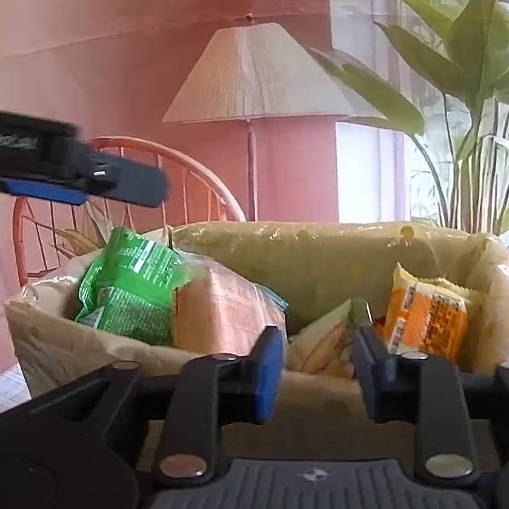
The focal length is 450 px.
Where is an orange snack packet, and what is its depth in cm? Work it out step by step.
Position in the image: (425, 312)
Edge pixels: (387, 306), (467, 331)
Size in pixels = √((467 − 387)² + (331 − 306)²) = 84 px
Real size ≈ 4.5 cm
Depth = focal length × real size / size in pixels = 450 × 4.5 / 84 = 24.1 cm
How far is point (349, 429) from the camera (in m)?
0.159
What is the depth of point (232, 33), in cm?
52.5
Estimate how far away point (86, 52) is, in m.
0.533
